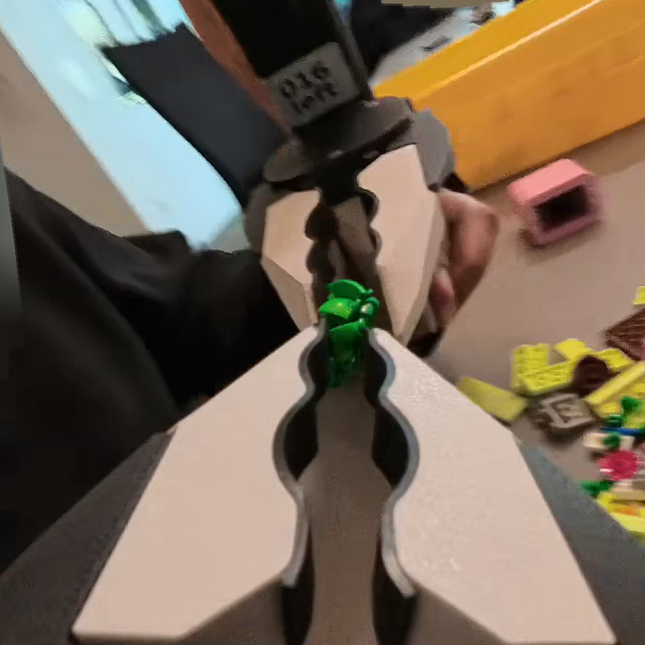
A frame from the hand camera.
Along the camera's depth axis, how much farther is pixel <619, 289> than pixel <217, 479>?
About 21.8 cm.
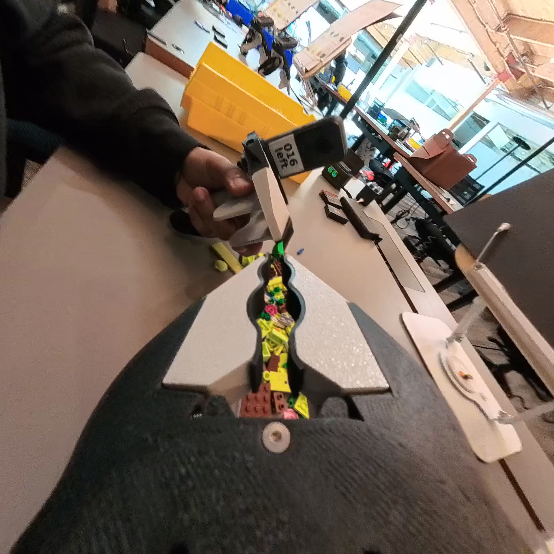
Along the camera's depth axis, how much farther is pixel <455, 189> than pixel <485, 351>?
About 125.1 cm.
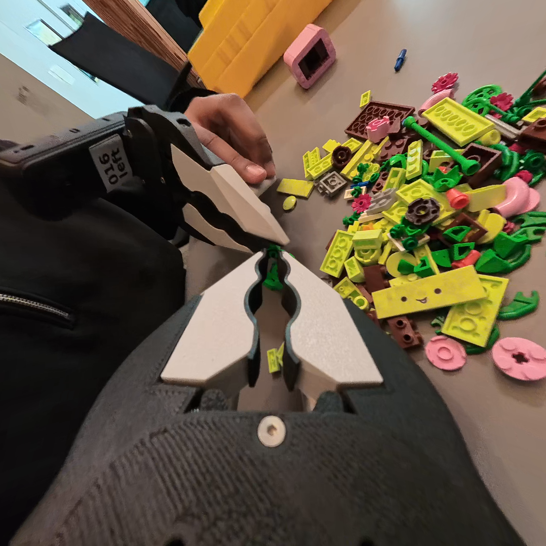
Along the camera's depth axis, how much farther is pixel <69, 72> than pixel <438, 387>?
About 308.5 cm.
